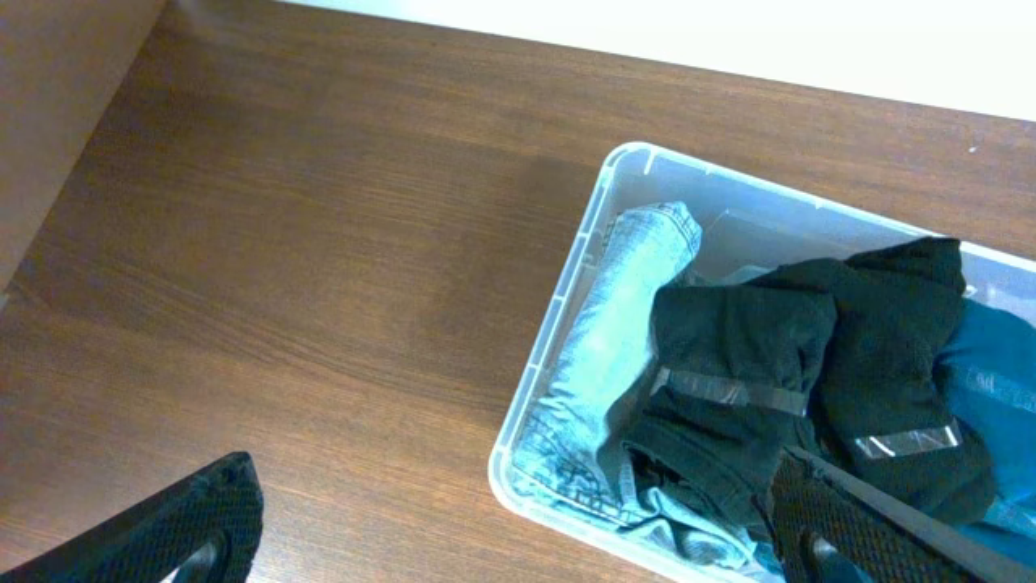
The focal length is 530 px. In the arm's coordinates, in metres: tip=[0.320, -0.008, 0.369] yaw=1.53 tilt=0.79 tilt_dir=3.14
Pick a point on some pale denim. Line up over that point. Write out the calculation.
Pale denim: at (607, 350)
Where the gripper would land: (534, 475)
Error right in the picture ≈ 0.051 m
Error up in the picture ≈ 0.082 m
Picture right, in the arm's axes = (cos(yaw), sin(yaw)) = (cos(1.53), sin(1.53)) = (0.041, 0.999)
Picture up, in the arm's axes = (-sin(yaw), cos(yaw)) = (-0.999, 0.041)
Move = error right × picture right + error up × picture up = 0.051 × (0.041, 0.999) + 0.082 × (-0.999, 0.041) = (-0.080, 0.054) m
Goal = tip + move = (0.320, -0.008) + (-0.080, 0.054) = (0.240, 0.046) m
Distance to move = √((-0.080)² + 0.054²) = 0.097 m
Lined up to begin with (within 0.02 m)? 0.097 ≥ 0.02, so no
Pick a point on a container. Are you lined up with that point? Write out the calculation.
Container: at (557, 308)
Where the gripper would land: (534, 475)
Error right in the picture ≈ 0.017 m
Error up in the picture ≈ 0.109 m
Picture right, in the arm's axes = (cos(yaw), sin(yaw)) = (cos(1.53), sin(1.53)) = (0.041, 0.999)
Picture up, in the arm's axes = (-sin(yaw), cos(yaw)) = (-0.999, 0.041)
Move = error right × picture right + error up × picture up = 0.017 × (0.041, 0.999) + 0.109 × (-0.999, 0.041) = (-0.108, 0.021) m
Goal = tip + move = (0.320, -0.008) + (-0.108, 0.021) = (0.212, 0.013) m
Distance to move = √((-0.108)² + 0.021²) = 0.110 m
Lined up (within 0.02 m)? 0.110 ≥ 0.02, so no
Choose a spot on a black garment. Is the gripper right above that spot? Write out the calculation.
Black garment: at (811, 381)
Where the gripper would land: (534, 475)
Error right in the picture ≈ 0.168 m
Error up in the picture ≈ 0.054 m
Picture right, in the arm's axes = (cos(yaw), sin(yaw)) = (cos(1.53), sin(1.53)) = (0.041, 0.999)
Picture up, in the arm's axes = (-sin(yaw), cos(yaw)) = (-0.999, 0.041)
Move = error right × picture right + error up × picture up = 0.168 × (0.041, 0.999) + 0.054 × (-0.999, 0.041) = (-0.047, 0.170) m
Goal = tip + move = (0.320, -0.008) + (-0.047, 0.170) = (0.273, 0.162) m
Distance to move = √((-0.047)² + 0.170²) = 0.176 m
Lined up (within 0.02 m)? 0.176 ≥ 0.02, so no
